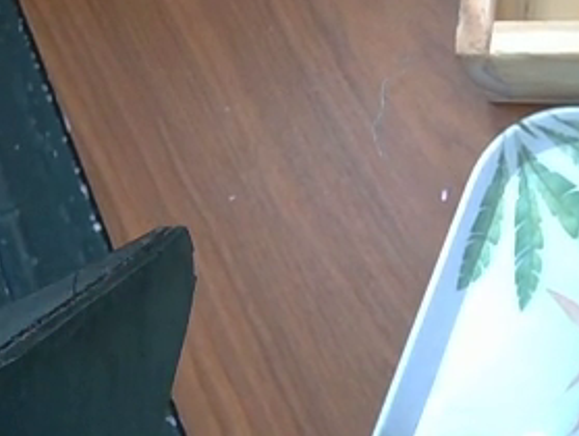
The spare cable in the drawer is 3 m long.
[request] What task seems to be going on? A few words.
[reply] Unclear; perhaps moving over a tabletop
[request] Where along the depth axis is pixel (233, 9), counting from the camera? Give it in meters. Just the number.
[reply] 0.448
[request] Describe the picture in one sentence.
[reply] A wood-grain surface holds a pale tray with a leaf print and the corner of a wooden box, with dark gripper-like parts at the left.
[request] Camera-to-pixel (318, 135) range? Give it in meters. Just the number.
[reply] 0.403
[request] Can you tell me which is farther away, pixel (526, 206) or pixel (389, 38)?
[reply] pixel (389, 38)
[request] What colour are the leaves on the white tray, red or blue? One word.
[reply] Green
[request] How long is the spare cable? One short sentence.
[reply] The spare cable is 3 m long.
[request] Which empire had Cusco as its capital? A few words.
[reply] The Inca Empire
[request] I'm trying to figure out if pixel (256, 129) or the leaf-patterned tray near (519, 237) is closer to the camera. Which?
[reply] leaf-patterned tray near (519, 237)
